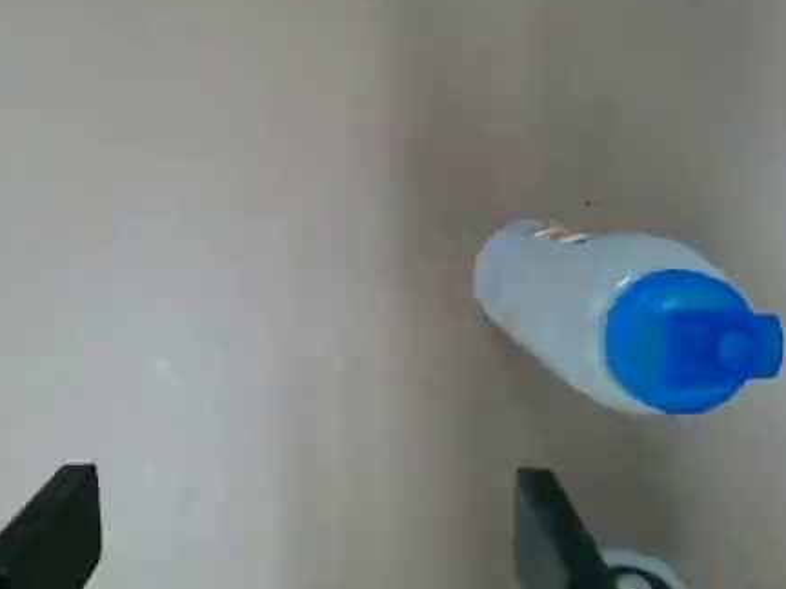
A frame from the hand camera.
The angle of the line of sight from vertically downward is 9°.
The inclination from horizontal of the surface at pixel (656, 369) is 31°.
